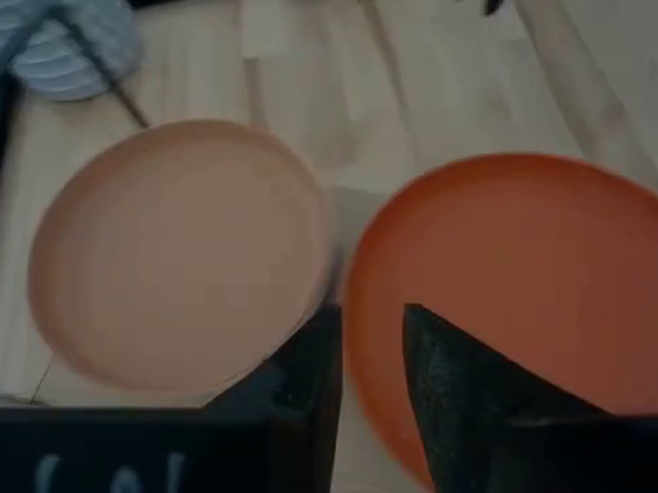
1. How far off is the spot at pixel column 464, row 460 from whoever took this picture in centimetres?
7cm
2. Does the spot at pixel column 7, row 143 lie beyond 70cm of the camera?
No
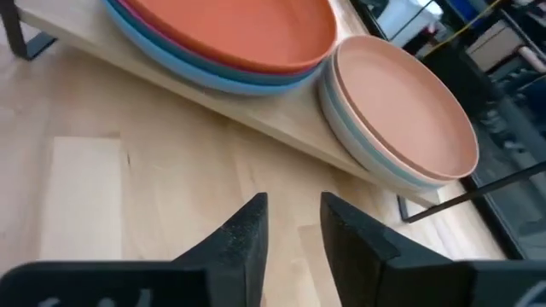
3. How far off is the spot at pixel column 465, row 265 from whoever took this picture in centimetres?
4cm
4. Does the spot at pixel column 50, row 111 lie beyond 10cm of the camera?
Yes
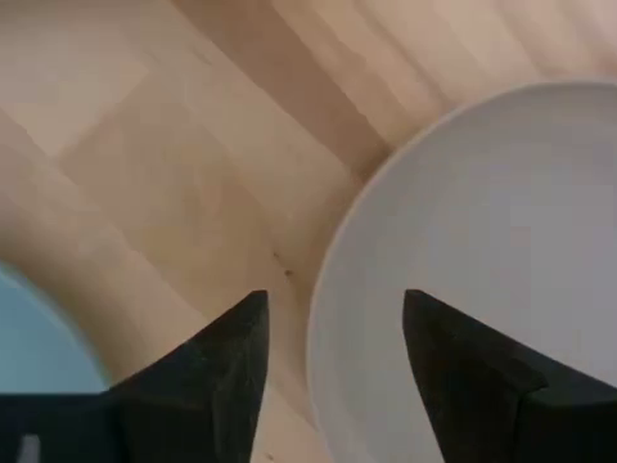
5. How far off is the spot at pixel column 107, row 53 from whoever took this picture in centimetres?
14cm
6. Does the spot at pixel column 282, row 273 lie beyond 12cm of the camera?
Yes
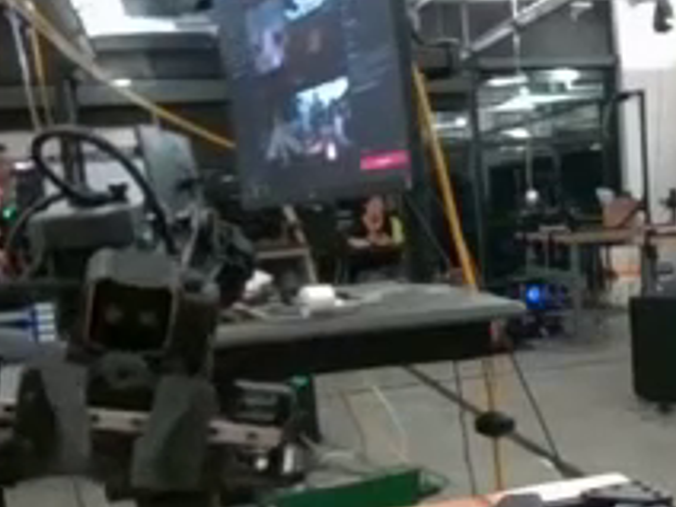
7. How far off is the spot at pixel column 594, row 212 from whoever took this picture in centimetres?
520cm
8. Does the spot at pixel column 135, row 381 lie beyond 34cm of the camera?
Yes
